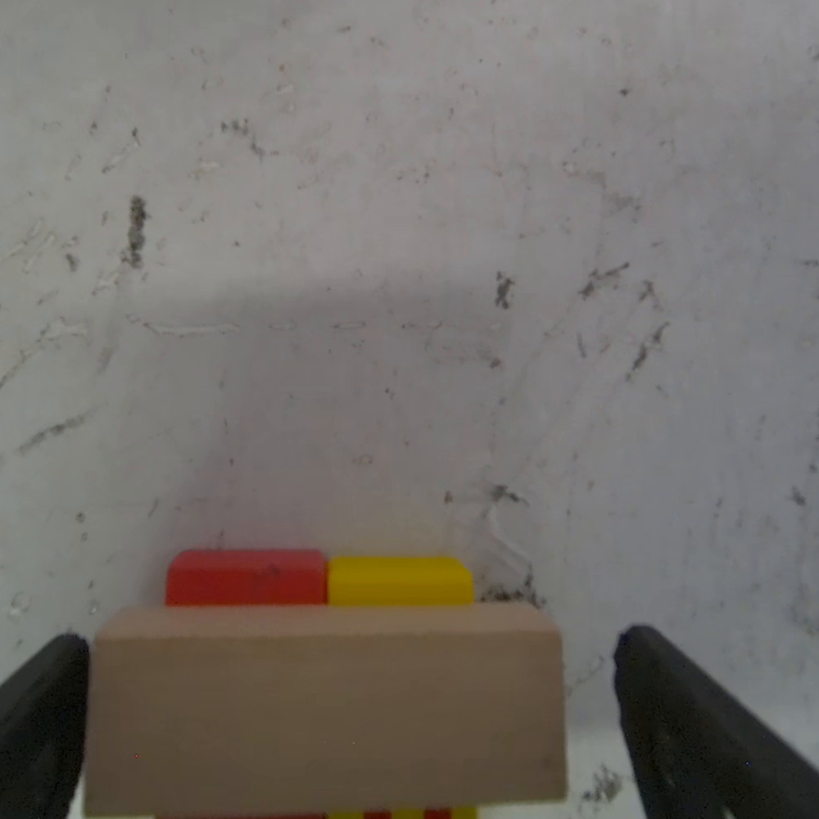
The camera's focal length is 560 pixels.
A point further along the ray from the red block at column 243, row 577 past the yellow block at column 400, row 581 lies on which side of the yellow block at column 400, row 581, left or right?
right

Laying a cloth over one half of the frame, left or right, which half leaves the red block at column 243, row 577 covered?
left

